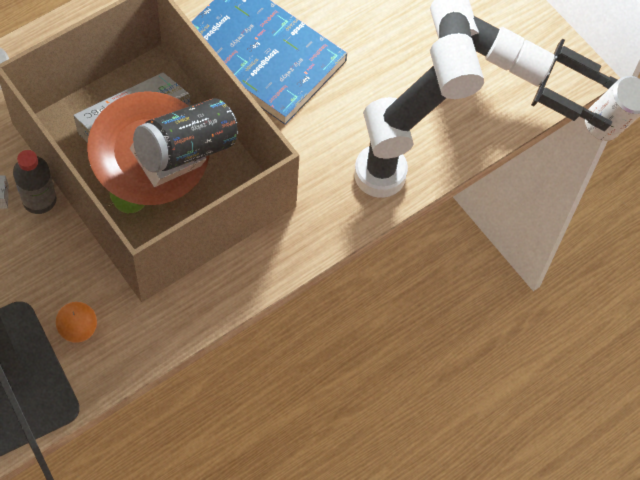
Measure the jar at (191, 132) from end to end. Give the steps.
Real size ≈ 16.2 cm
Opposite edges: (136, 153), (234, 117)
Apparent size = √((234 - 136)² + (153 - 117)²) = 104 px
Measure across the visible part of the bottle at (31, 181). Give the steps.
Real size ≈ 5.2 cm
Opposite edges: (17, 186), (50, 177)
Apparent size = √((50 - 17)² + (186 - 177)²) = 34 px
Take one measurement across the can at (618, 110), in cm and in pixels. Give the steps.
Real size ≈ 6.3 cm
Opposite edges: (604, 95), (631, 123)
Apparent size = √((631 - 604)² + (123 - 95)²) = 39 px
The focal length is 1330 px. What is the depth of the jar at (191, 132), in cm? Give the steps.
Depth = focal length · real size / apparent size = 1330 · 16.2 / 104 = 207.2 cm
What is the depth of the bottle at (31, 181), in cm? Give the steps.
Depth = focal length · real size / apparent size = 1330 · 5.2 / 34 = 203.4 cm
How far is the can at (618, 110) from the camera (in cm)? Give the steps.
Depth = focal length · real size / apparent size = 1330 · 6.3 / 39 = 214.8 cm
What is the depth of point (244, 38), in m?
2.300
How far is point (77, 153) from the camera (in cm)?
221.1
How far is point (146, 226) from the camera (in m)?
2.156
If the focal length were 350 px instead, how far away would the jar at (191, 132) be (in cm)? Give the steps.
Depth = focal length · real size / apparent size = 350 · 16.2 / 104 = 54.5 cm
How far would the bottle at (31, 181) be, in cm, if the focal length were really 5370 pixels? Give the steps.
Depth = focal length · real size / apparent size = 5370 · 5.2 / 34 = 821.3 cm
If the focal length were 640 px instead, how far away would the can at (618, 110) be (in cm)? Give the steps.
Depth = focal length · real size / apparent size = 640 · 6.3 / 39 = 103.4 cm
